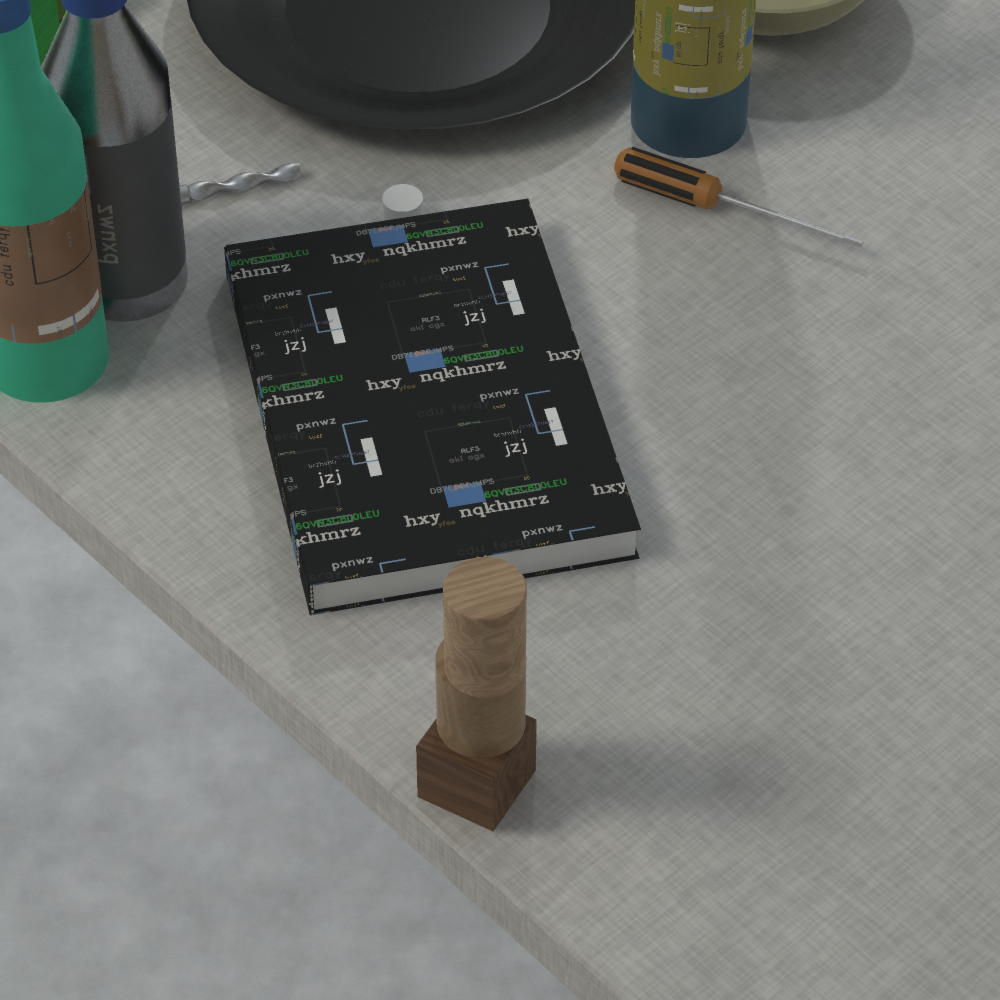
dist the book seen at 426,404 to the cylinder seen at 485,626?
A) 0.12 m
B) 0.49 m
C) 0.06 m
D) 0.25 m
Answer:
D)
distance from camera to the book seen at 426,404?
A) 1.00 m
B) 2.33 m
C) 1.52 m
Answer:
C)
Could you work out the distance between the screwdriver seen at 693,186 and the cap seen at 402,202?
A) 0.10 m
B) 0.22 m
C) 0.15 m
Answer:
C)
I'd like to know the distance between point 172,276 and point 488,106.
A) 1.88 m
B) 0.42 m
C) 0.89 m
D) 0.20 m
Answer:
D)
Say the depth of the screwdriver seen at 693,186.
A) 1.63 m
B) 0.81 m
Answer:
A)
Can you tell how far point 575,550 is from the camera?
A) 1.48 m
B) 0.80 m
Answer:
A)
quick q: the cylinder seen at 485,626 farther from cam than the cap seen at 402,202?
A) No
B) Yes
Answer:
A)
Need depth of point 172,276 from the camera.
A) 1.59 m
B) 3.39 m
Answer:
A)
